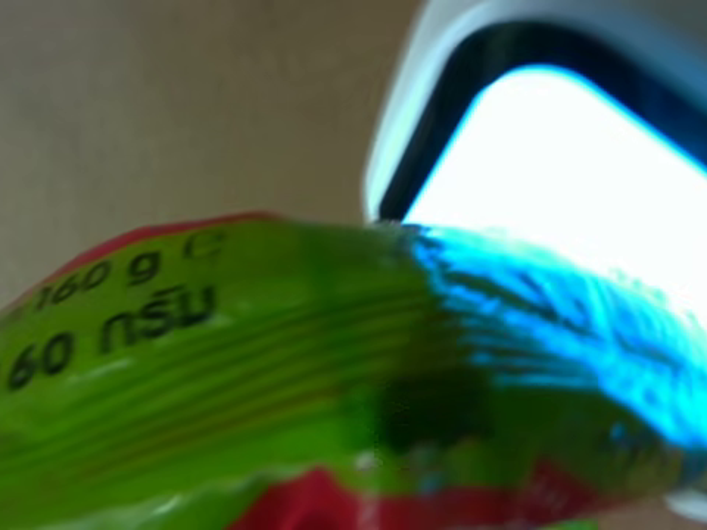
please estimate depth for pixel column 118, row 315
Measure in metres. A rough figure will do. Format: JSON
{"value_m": 0.06}
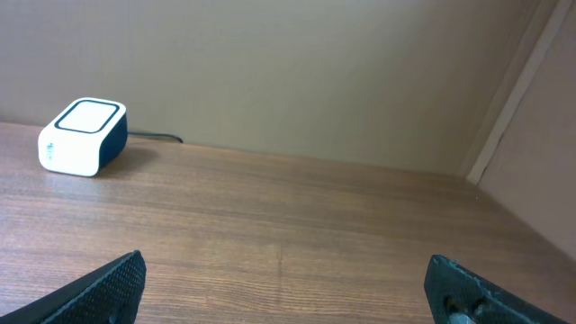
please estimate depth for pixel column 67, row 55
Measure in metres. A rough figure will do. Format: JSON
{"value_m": 0.54}
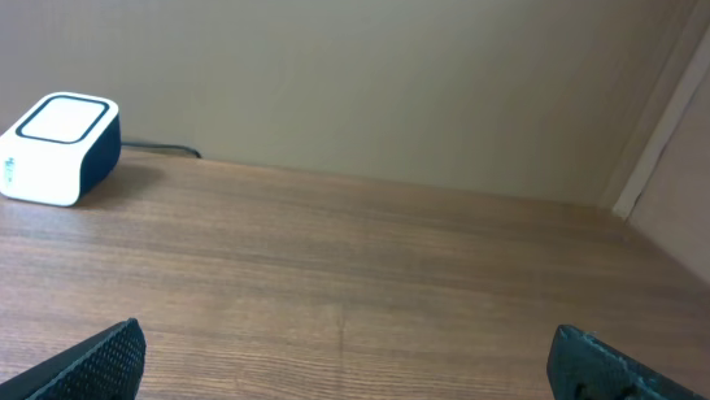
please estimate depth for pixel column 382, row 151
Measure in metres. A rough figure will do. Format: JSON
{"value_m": 0.64}
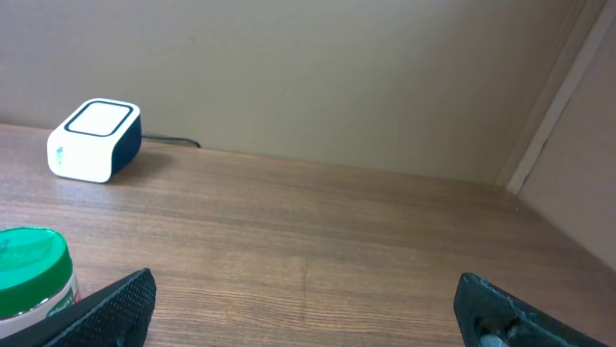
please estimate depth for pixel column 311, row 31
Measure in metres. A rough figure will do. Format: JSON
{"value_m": 0.55}
